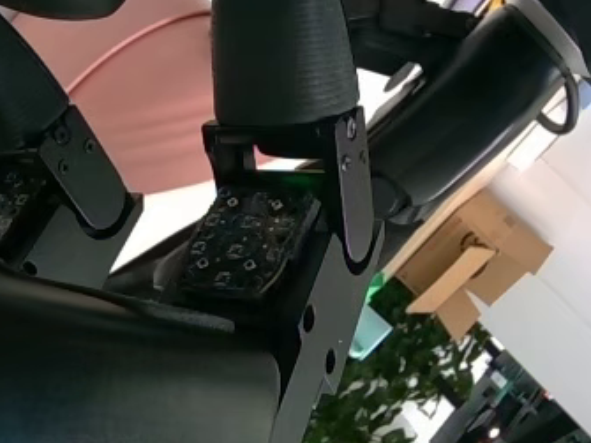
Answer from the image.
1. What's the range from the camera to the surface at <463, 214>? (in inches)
90.9
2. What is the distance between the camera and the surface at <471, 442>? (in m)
4.943
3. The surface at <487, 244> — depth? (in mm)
2278
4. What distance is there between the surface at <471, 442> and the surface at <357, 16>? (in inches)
200.3
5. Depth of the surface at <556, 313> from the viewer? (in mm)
2408
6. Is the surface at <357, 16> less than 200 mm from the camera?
nope
